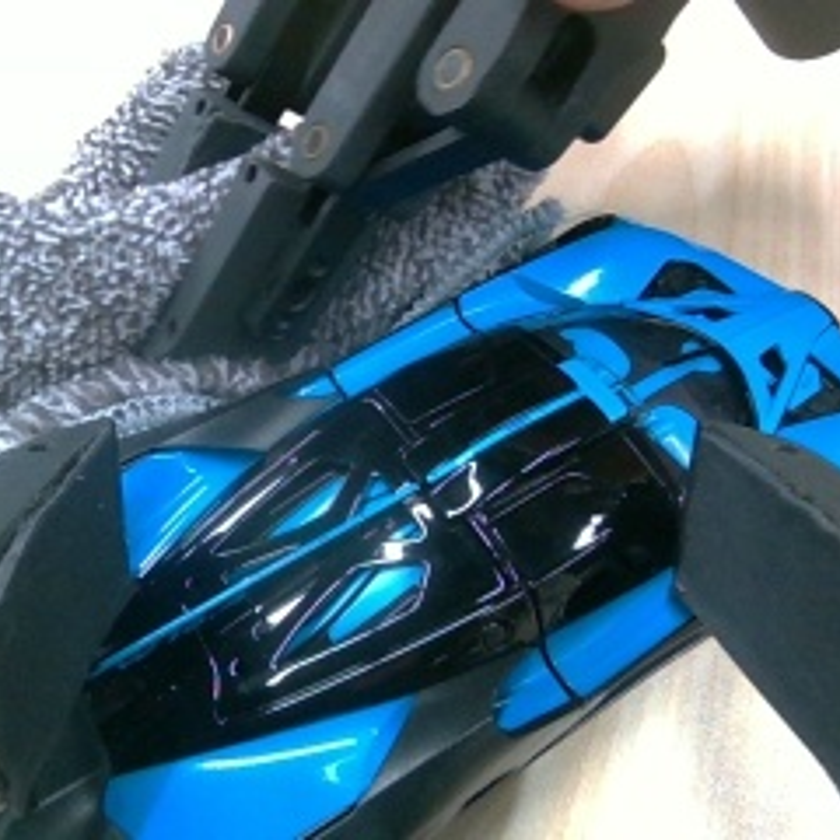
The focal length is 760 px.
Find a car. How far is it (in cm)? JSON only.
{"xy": [404, 523], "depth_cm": 9.9}
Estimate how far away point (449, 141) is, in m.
0.096
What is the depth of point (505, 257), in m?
0.137
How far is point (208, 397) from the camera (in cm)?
12.1
